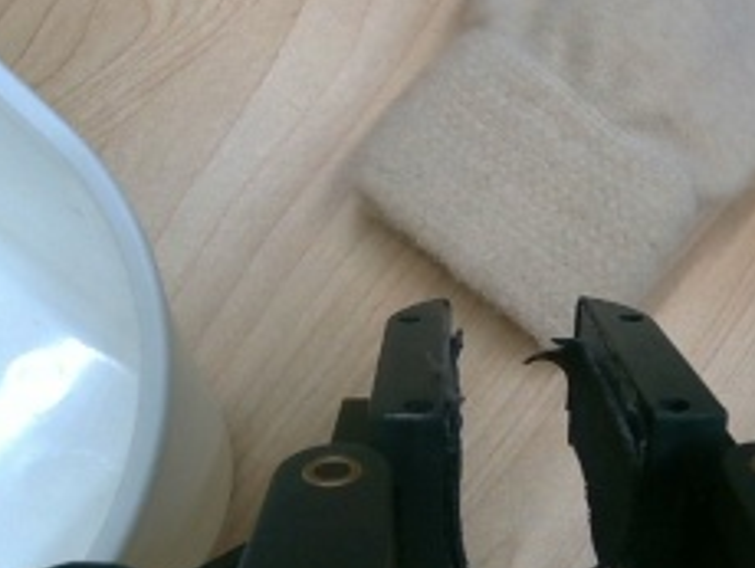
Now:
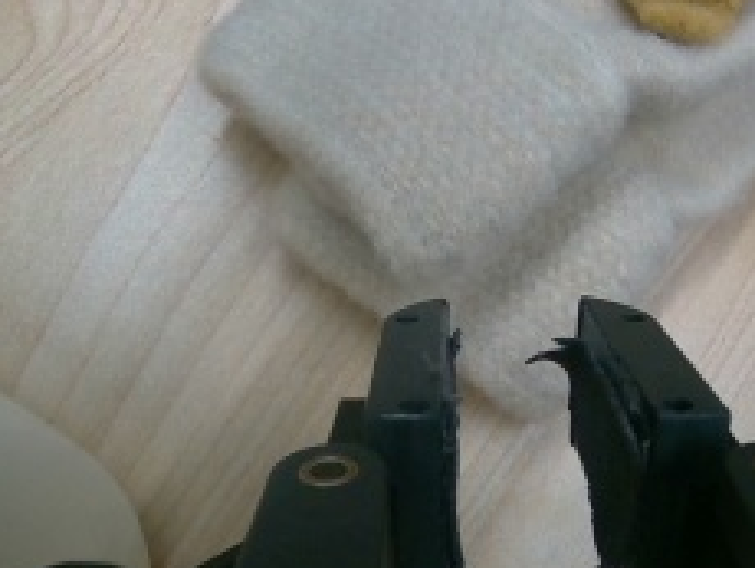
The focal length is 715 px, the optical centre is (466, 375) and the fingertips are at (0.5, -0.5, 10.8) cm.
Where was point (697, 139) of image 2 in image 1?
[718, 130]
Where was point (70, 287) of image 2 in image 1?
[169, 226]
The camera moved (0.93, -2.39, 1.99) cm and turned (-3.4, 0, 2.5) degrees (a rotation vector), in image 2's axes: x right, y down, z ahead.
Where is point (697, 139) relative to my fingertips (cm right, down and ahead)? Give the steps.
Same point in image 1: (718, 130)
Lens distortion: small
With the camera's turn undone = (718, 130) rotated by (3.4, 0, -2.5) degrees = (712, 70)
Shift in y = 70 - 139 = -69 px
Pixels from centre = 70 - 375 = -305 px
Depth = (focal length * move down - pixels from centre * move ahead) / shift = (715 * (-2.39) - (-305) * 1.99) / (-69) = (-1708.85 - (-606.95)) / (-69) = -1101.9 / (-69) = 16.0 cm
Right of the camera = (x - centre x) * depth / focal length = (697 - 466) * 16.0 / 715 = 5.2 cm
Down from the camera = (y - centre y) * depth / focal length = (139 - 375) * 16.0 / 715 = -5.3 cm
Offset = (right, down, depth) - fingertips = (5.2, -5.3, 16.0) - (0.5, -0.5, 10.8) = (4.7, -4.8, 5.2) cm
If I closed now, would that point be between the fingertips? no
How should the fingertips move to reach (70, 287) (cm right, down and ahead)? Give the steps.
Same point in image 1: (169, 226)
Lens distortion: small
With the camera's turn undone = (169, 226) rotated by (3.4, 0, -2.5) degrees = (158, 195)
Shift in y = 195 - 287 = -92 px
Pixels from centre = 195 - 375 = -180 px
Depth = (focal length * move down - pixels from centre * move ahead) / shift = (715 * (-2.39) - (-180) * 1.99) / (-92) = (-1708.85 - (-358.2)) / (-92) = -1350.65 / (-92) = 14.7 cm
Right of the camera = (x - centre x) * depth / focal length = (70 - 466) * 14.7 / 715 = -8.1 cm
Down from the camera = (y - centre y) * depth / focal length = (287 - 375) * 14.7 / 715 = -1.8 cm
Offset = (right, down, depth) - fingertips = (-8.1, -1.8, 14.7) - (0.5, -0.5, 10.8) = (-8.6, -1.3, 3.9) cm
If I closed now, would that point be between the fingertips? no
